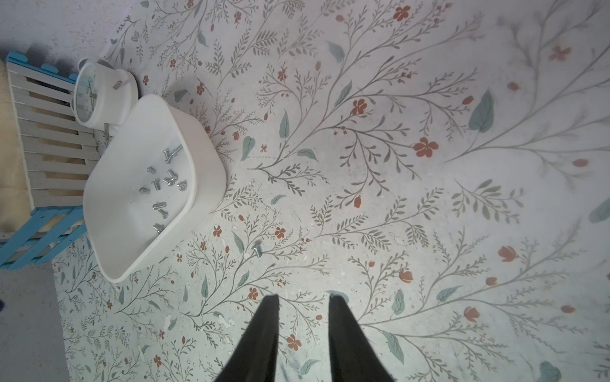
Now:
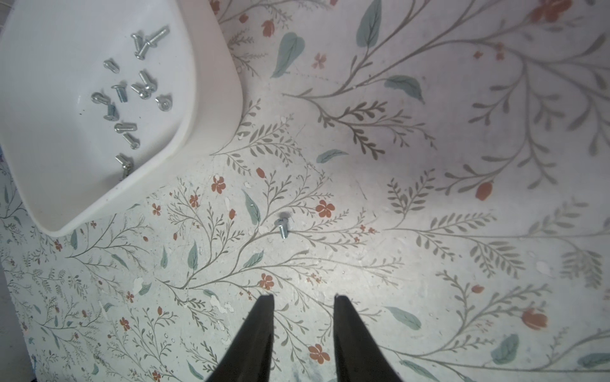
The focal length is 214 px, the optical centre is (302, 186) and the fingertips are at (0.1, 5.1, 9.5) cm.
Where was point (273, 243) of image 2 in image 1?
[254, 263]
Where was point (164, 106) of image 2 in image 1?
[182, 188]
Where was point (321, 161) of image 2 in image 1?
[273, 203]
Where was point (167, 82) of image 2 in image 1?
[183, 174]
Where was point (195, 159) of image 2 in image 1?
[201, 216]
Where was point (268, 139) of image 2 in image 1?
[243, 196]
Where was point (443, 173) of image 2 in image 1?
[336, 197]
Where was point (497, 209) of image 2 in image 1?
[366, 211]
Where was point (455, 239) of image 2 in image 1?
[351, 234]
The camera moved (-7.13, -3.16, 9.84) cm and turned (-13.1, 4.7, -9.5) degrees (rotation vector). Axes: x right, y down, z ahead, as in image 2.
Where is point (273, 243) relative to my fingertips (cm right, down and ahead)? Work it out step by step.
In image 1: (254, 263)
Lens distortion: small
Without the rotation = (254, 263) rotated by (13.1, -4.7, 9.5) degrees = (230, 202)
Shift in x = 230 - 273 = -43 px
Pixels from centre = 230 - 302 = -72 px
Depth = (focal length * move right - pixels from centre * move ahead) / shift = (214 * (-7.13) - (-72) * 9.84) / (-43) = (-1525.82 - (-708.48)) / (-43) = -817.34 / (-43) = 19.0 cm
Right of the camera ~ -2.6 cm
Down from the camera ~ 4.7 cm
Offset = (right, down, depth) - fingertips = (-2.6, 4.7, 19.0) - (0.1, 5.1, 9.5) = (-2.7, -0.4, 9.5) cm
If I closed now, would that point be between the fingertips? no
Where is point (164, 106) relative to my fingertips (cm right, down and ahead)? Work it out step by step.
In image 1: (182, 188)
Lens distortion: small
Without the rotation = (182, 188) rotated by (13.1, -4.7, 9.5) degrees = (158, 114)
Shift in y = 114 - 106 = 8 px, too small to triangulate
Depth ~ 20.4 cm
Right of the camera ~ -13.2 cm
Down from the camera ~ -7.2 cm
Offset = (right, down, depth) - fingertips = (-13.2, -7.2, 20.4) - (0.1, 5.1, 9.5) = (-13.3, -12.3, 10.9) cm
If I closed now, would that point be between the fingertips? no
